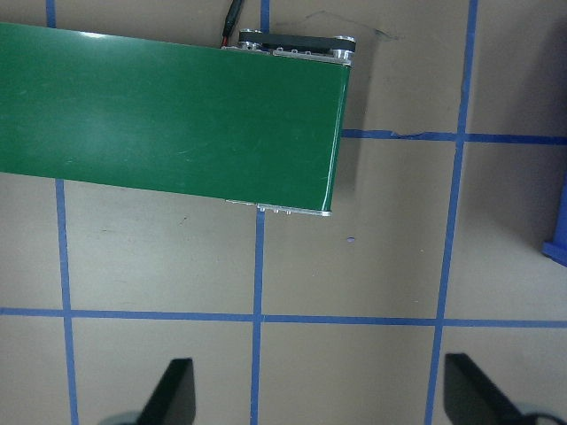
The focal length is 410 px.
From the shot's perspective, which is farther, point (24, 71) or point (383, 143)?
point (383, 143)

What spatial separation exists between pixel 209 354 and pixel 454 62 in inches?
18.81

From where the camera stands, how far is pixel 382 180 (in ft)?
1.658

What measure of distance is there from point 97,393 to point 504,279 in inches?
22.15

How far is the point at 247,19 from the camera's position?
468 millimetres

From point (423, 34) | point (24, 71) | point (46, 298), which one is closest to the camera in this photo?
point (24, 71)

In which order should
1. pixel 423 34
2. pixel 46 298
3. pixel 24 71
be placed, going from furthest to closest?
1. pixel 46 298
2. pixel 423 34
3. pixel 24 71

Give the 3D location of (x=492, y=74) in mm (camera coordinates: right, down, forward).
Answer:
(241, -161, 485)

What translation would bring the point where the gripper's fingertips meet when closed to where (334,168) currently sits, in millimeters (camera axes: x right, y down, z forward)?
(37, -103, 271)

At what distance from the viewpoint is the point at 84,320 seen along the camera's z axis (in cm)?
53.1

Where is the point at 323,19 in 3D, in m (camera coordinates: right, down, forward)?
(0.040, -0.219, 0.470)

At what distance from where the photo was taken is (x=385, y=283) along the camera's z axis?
0.530 metres

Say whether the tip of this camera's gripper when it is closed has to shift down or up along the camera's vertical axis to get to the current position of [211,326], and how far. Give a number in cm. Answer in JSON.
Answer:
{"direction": "down", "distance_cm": 9.2}

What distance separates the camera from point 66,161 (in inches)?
16.62

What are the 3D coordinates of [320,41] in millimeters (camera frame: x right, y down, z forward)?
(32, -169, 411)

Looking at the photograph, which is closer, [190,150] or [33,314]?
[190,150]

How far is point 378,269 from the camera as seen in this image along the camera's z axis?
20.72 inches

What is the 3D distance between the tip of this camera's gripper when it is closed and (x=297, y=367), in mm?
418

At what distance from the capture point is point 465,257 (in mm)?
526

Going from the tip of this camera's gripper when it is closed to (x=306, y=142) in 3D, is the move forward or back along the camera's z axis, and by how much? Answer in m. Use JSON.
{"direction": "forward", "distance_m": 0.263}

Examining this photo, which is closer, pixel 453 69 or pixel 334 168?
pixel 334 168

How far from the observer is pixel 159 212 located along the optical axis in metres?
0.507

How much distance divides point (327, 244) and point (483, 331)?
24.3 centimetres

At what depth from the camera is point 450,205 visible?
0.513m

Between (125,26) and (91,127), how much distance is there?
136 millimetres

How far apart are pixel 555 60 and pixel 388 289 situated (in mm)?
341

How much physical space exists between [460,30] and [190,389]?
1.605 ft
